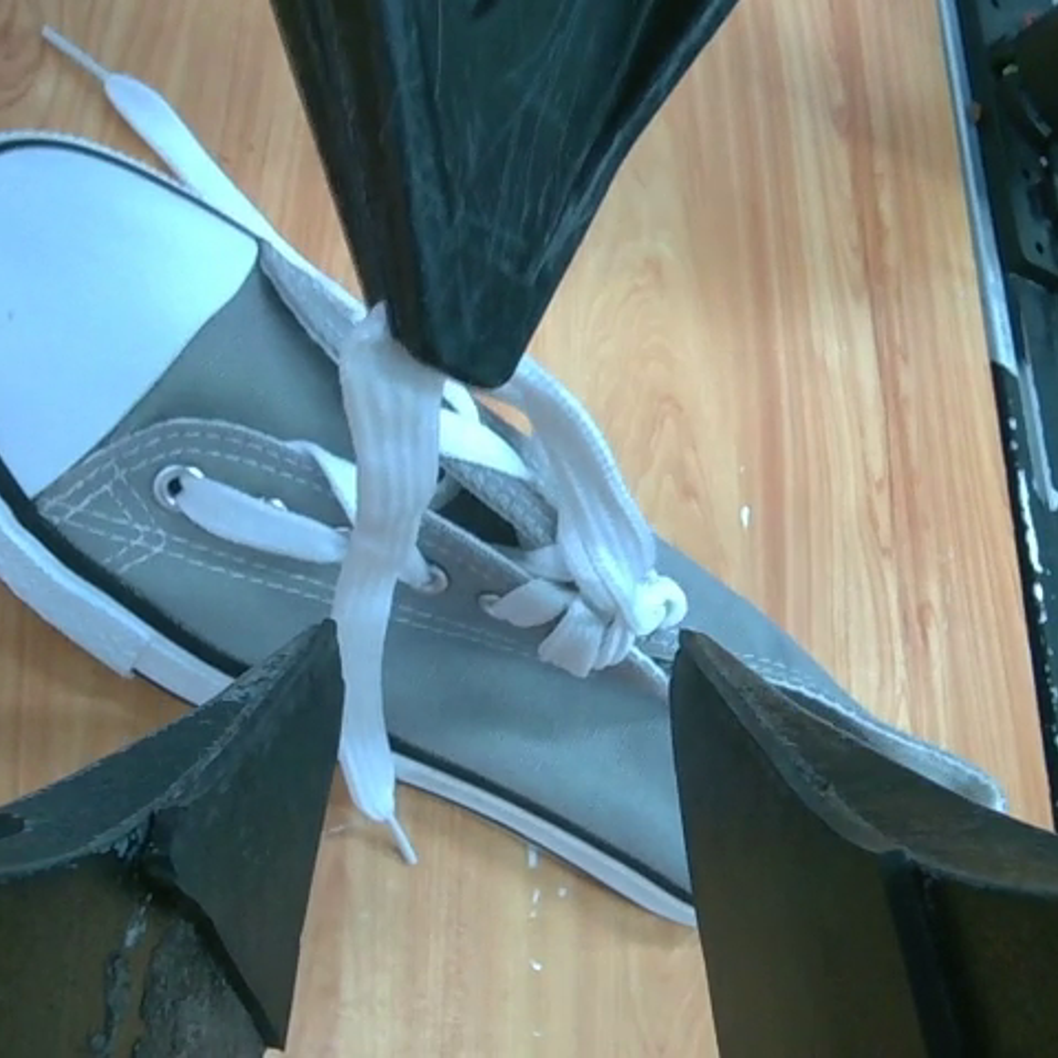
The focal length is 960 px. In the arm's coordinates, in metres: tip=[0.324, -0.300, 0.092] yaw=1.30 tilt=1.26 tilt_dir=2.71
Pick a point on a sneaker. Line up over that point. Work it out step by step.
Sneaker: pixel (117, 347)
Spot straight below the gripper: (394, 698)
Gap right in the picture: about -0.062 m
Gap up in the picture: about 0.055 m
Picture right, in the arm's axes = (cos(yaw), sin(yaw)) = (cos(1.30), sin(1.30)) = (0.267, 0.964)
Picture up, in the arm's axes = (-sin(yaw), cos(yaw)) = (-0.964, 0.267)
Move = gap right * picture right + gap up * picture up = -0.062 * (0.267, 0.964) + 0.055 * (-0.964, 0.267) = (-0.070, -0.045) m
New position = tip + move = (0.324, -0.300) + (-0.070, -0.045) = (0.254, -0.345) m
Length of the move = sqrt((-0.070)^2 + (-0.045)^2) = 0.083 m
Lined up already (within 0.02 m)? 0.083 >= 0.02, so no
